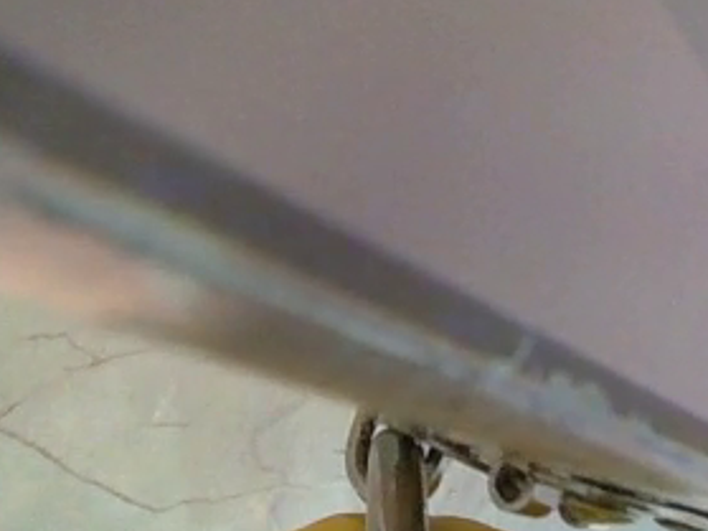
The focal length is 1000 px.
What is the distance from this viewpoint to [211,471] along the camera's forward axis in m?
0.143

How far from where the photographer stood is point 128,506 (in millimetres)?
134

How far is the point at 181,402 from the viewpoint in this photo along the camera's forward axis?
136mm

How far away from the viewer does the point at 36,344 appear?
0.117 metres

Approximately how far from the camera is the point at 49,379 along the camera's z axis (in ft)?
0.393

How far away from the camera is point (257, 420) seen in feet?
0.485

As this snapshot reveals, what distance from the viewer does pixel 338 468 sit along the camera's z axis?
0.536ft

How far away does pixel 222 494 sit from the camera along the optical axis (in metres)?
0.146
